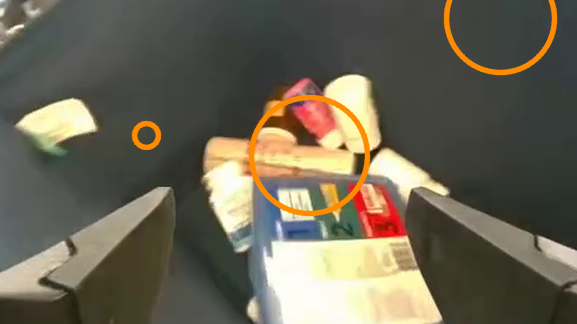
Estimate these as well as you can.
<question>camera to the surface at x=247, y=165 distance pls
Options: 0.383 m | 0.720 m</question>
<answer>0.383 m</answer>
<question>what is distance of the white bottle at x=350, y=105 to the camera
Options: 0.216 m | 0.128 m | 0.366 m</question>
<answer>0.366 m</answer>
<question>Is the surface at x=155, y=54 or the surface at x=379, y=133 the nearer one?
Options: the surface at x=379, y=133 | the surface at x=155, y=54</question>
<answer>the surface at x=155, y=54</answer>
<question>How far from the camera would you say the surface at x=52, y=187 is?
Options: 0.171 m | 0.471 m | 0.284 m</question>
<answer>0.284 m</answer>
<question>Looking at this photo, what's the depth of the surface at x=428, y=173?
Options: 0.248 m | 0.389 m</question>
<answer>0.389 m</answer>
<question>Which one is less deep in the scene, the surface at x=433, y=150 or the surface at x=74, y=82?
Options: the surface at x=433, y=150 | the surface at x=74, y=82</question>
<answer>the surface at x=74, y=82</answer>
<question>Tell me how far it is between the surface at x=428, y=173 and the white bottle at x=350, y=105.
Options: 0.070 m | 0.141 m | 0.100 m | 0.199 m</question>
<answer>0.100 m</answer>
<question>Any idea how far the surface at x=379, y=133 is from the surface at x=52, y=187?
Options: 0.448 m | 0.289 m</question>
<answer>0.289 m</answer>
